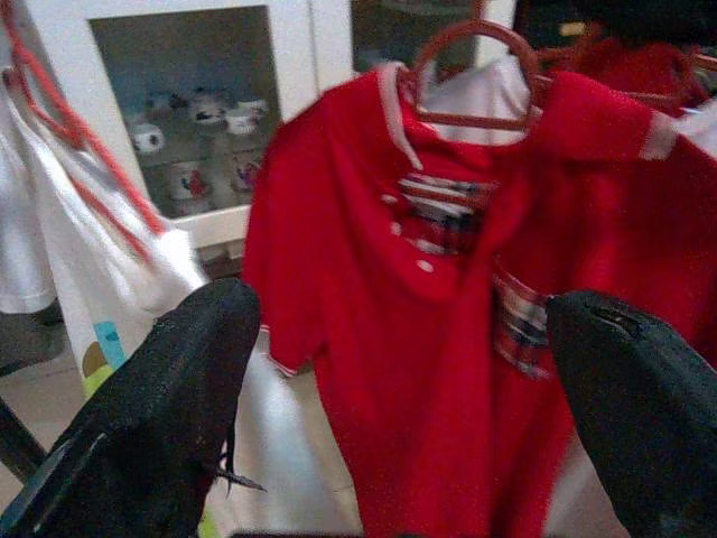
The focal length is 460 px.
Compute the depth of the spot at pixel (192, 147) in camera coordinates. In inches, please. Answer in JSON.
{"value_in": 34.5}
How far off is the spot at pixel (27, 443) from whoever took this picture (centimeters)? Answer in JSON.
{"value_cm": 34.8}
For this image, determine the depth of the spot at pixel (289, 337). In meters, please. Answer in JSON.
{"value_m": 0.493}
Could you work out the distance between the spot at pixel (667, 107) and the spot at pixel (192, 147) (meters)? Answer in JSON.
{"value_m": 0.783}
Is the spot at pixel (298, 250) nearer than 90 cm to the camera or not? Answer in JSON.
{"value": true}
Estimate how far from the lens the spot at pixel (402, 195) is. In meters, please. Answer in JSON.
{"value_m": 0.364}
